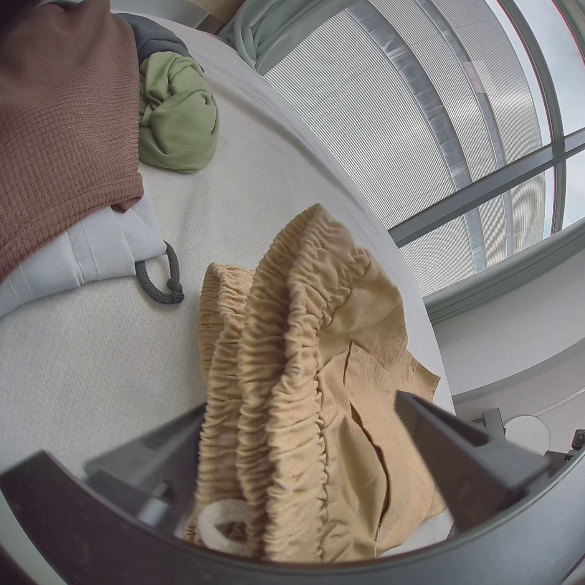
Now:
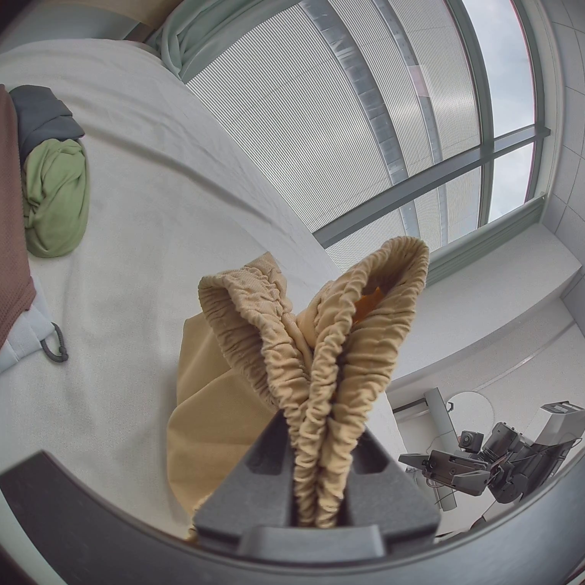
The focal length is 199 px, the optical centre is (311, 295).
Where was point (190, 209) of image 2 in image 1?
[305, 177]
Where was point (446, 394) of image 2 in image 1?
[506, 416]
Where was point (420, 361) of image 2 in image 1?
[485, 377]
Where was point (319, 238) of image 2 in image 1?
[393, 237]
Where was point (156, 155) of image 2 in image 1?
[266, 121]
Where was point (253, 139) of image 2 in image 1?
[331, 133]
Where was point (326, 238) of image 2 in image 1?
[401, 237]
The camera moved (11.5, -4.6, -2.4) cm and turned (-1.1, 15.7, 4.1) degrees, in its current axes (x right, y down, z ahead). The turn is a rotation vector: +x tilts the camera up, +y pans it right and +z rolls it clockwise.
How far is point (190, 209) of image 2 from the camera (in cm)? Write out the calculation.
Same point in image 1: (305, 177)
Lens distortion: too large to triangulate
Depth ≈ 31.3 cm
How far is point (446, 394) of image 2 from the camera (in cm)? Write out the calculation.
Same point in image 1: (506, 416)
Lens distortion: too large to triangulate
Depth ≈ 198.4 cm
